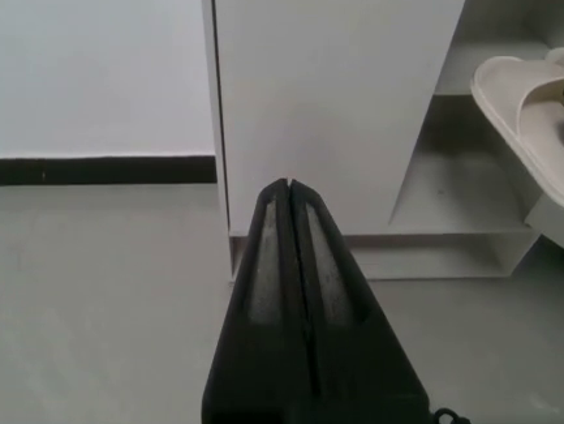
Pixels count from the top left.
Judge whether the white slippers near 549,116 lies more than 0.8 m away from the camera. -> No.
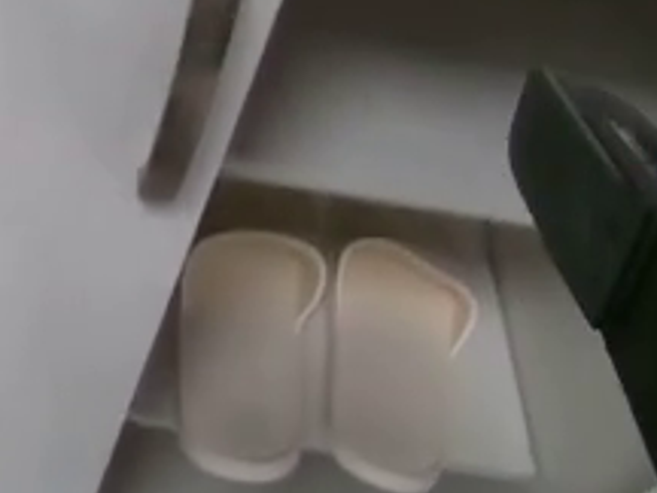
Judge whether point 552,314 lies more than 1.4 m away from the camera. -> No.
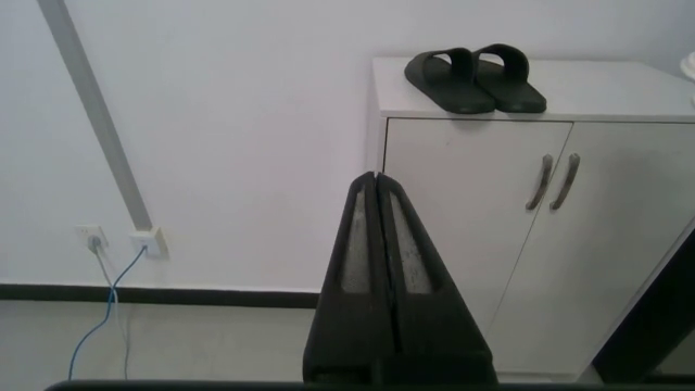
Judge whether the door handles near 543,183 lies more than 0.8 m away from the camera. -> No.
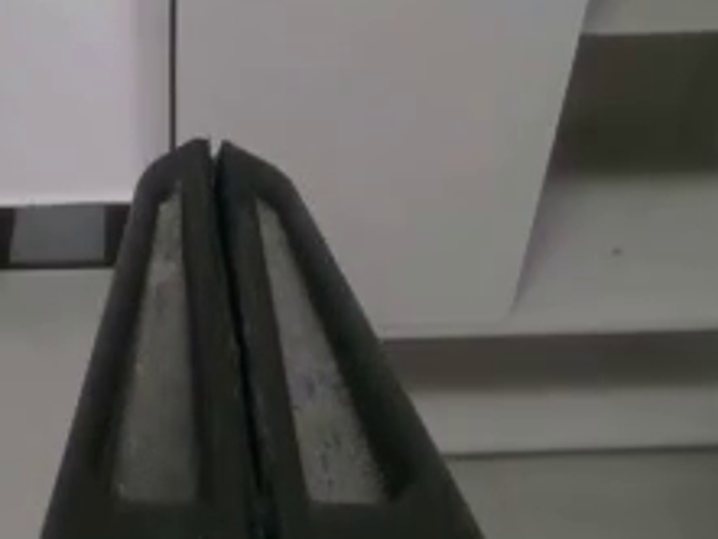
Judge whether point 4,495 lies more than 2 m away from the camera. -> No.
